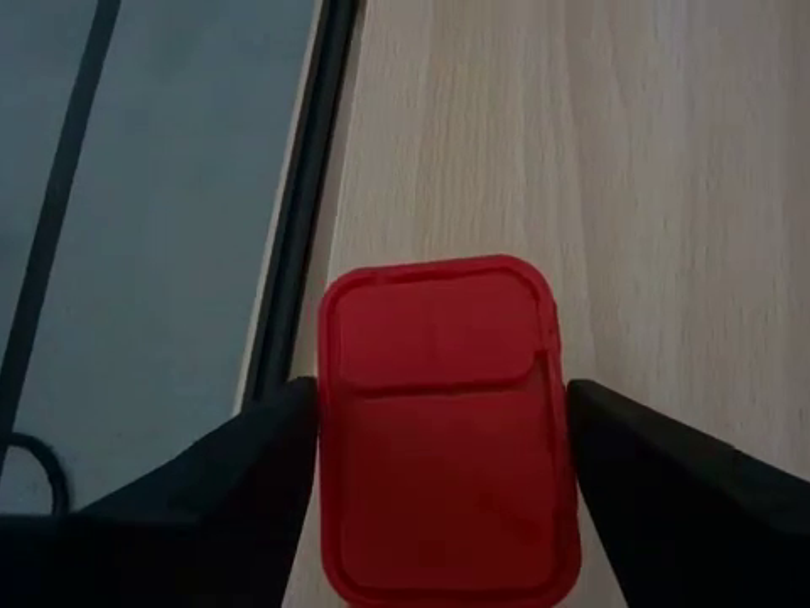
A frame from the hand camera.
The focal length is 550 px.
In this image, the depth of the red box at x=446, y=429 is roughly 10.2 centimeters.
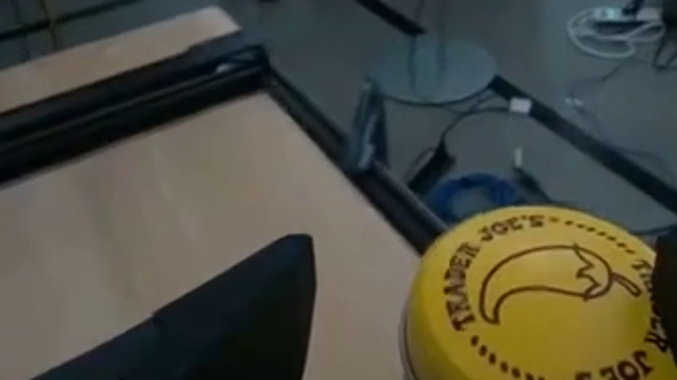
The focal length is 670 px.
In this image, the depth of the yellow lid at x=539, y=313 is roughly 11.2 centimeters.
